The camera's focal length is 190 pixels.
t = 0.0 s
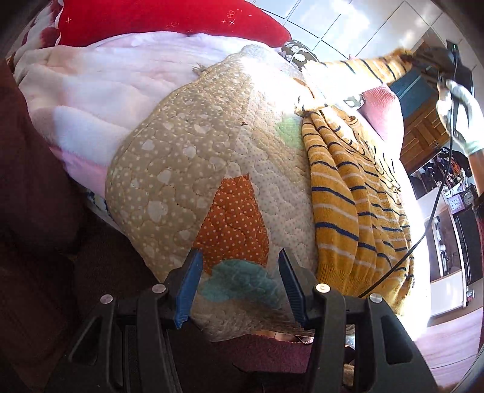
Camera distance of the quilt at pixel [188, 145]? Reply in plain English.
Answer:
From the viewpoint of this photo, the quilt at pixel [188, 145] is 7.0 in away.
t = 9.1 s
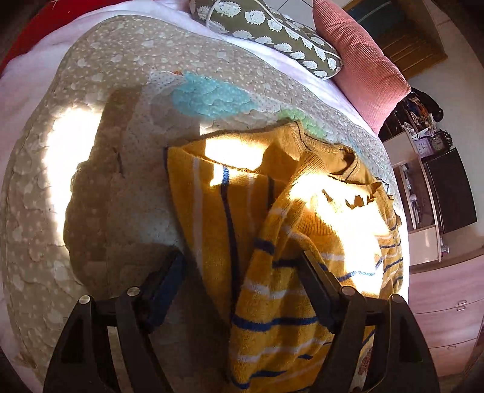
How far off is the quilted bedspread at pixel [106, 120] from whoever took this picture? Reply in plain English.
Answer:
Seen from the camera, the quilted bedspread at pixel [106, 120] lies at a depth of 4.1 in.
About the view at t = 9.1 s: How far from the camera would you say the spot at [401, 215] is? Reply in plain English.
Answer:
The range from the camera to the spot at [401, 215] is 17.4 in.
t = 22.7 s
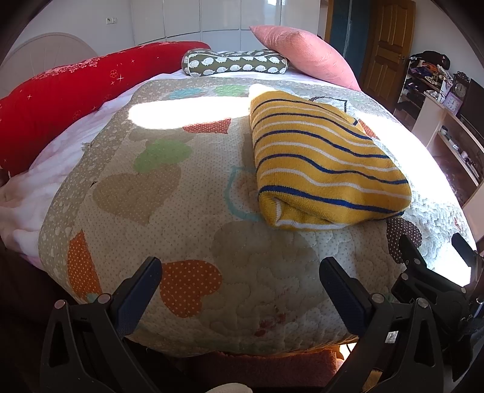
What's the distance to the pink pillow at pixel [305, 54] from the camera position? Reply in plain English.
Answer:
The distance from the camera to the pink pillow at pixel [305, 54] is 18.0 in.
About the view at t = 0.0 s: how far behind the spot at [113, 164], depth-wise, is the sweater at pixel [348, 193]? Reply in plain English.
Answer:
The sweater at pixel [348, 193] sits deeper in the scene than the spot at [113, 164], by 2.6 in.
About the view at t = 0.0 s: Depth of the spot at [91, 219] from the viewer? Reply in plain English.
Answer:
The camera's distance to the spot at [91, 219] comes out to 8.1 in.
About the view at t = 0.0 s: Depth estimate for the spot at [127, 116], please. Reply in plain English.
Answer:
The spot at [127, 116] has a depth from the camera of 6.3 in.
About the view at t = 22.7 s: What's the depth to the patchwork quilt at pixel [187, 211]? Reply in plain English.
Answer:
The range from the camera to the patchwork quilt at pixel [187, 211] is 7.6 in.
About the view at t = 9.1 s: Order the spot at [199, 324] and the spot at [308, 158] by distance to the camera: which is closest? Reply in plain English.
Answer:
Comparing how far the spot at [199, 324] and the spot at [308, 158] are from the camera, the nearer is the spot at [199, 324].
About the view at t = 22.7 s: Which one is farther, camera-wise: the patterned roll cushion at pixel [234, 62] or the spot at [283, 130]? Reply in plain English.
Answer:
Between the spot at [283, 130] and the patterned roll cushion at pixel [234, 62], the one that lies farther from the camera is the patterned roll cushion at pixel [234, 62].
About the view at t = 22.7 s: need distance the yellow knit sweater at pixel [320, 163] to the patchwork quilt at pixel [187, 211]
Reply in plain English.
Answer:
Between the yellow knit sweater at pixel [320, 163] and the patchwork quilt at pixel [187, 211], the distance is 5.8 in.
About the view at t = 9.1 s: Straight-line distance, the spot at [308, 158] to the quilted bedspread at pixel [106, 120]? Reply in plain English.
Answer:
In the real scene, the spot at [308, 158] and the quilted bedspread at pixel [106, 120] are separated by 6.2 in, point to point.
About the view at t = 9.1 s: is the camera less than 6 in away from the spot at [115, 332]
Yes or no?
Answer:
Yes.
